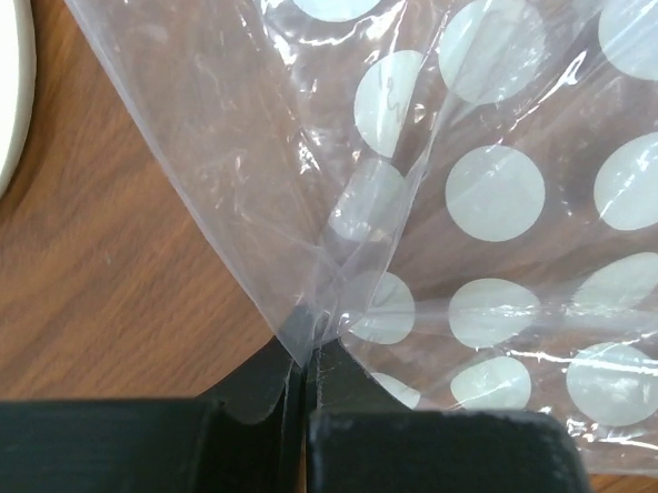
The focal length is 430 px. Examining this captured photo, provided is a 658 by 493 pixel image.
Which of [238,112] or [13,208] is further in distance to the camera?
[13,208]

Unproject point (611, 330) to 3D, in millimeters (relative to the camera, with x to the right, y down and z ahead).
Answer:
(92, 27, 138)

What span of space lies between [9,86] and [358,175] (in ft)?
0.395

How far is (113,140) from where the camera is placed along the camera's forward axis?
15.8 cm

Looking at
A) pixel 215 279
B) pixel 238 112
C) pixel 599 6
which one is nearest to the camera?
pixel 599 6

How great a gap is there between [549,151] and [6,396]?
0.262m

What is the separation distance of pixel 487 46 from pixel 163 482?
0.127 meters

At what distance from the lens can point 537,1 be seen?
0.114 m

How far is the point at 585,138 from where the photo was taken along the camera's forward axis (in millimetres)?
124

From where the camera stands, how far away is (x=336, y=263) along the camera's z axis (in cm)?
15.0

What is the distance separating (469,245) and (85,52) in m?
0.146

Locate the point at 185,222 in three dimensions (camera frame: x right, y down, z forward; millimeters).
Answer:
(-54, -9, 164)

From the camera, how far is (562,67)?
0.118 metres

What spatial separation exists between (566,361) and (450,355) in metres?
0.038

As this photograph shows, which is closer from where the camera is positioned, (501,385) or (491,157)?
(491,157)

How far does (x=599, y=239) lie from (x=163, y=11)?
0.153 metres

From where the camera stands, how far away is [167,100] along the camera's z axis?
0.478 ft

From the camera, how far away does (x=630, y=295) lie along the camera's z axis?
135 millimetres

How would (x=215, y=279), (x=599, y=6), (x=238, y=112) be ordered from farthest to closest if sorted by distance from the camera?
(x=215, y=279), (x=238, y=112), (x=599, y=6)

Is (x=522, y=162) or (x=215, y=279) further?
(x=215, y=279)

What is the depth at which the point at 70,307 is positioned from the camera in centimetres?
18.8

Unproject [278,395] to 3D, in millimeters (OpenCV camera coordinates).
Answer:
(-9, 26, 76)

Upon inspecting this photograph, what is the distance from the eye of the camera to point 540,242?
0.137 meters
